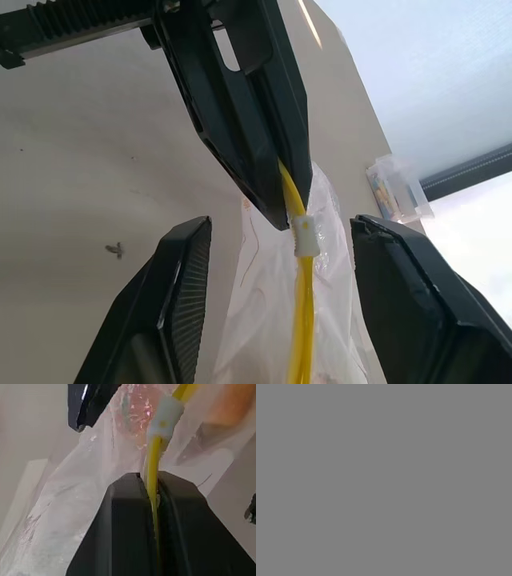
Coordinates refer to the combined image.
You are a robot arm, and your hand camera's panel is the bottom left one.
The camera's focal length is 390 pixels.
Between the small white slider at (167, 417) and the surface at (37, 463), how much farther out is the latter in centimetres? approximately 23.2 centimetres
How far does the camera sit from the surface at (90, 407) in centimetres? approximately 9.1 centimetres
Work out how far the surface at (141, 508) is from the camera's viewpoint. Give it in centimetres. approximately 7.5 centimetres
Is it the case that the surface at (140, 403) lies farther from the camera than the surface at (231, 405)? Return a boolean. true
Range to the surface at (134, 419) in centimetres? approximately 21.1 centimetres
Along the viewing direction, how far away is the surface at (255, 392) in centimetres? approximately 18.5 centimetres
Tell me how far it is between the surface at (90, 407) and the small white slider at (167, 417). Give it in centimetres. approximately 2.0 centimetres
